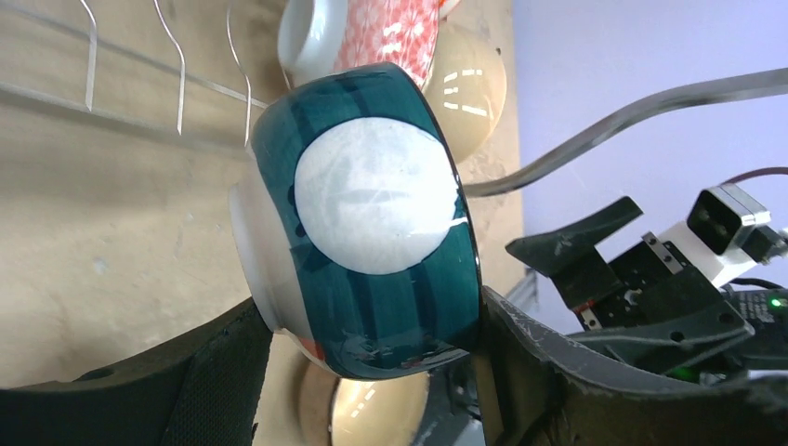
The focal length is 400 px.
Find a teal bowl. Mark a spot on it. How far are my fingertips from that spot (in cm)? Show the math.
Where the fingertips would meet: pixel (379, 294), depth ≈ 14.8 cm
Teal bowl: pixel (354, 231), depth ≈ 10.0 cm
Forward = object depth - fingertip depth = 10.0 - 14.8 = -4.8 cm
Right of the fingertips ≈ -0.4 cm
Down from the fingertips ≈ -2.4 cm
Straight-line distance = √(forward² + right² + down²) = √((-4.8)² + (-0.4)² + (-2.4)²) = 5.4 cm
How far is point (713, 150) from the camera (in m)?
0.61
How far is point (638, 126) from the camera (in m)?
0.66
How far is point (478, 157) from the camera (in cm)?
60.9
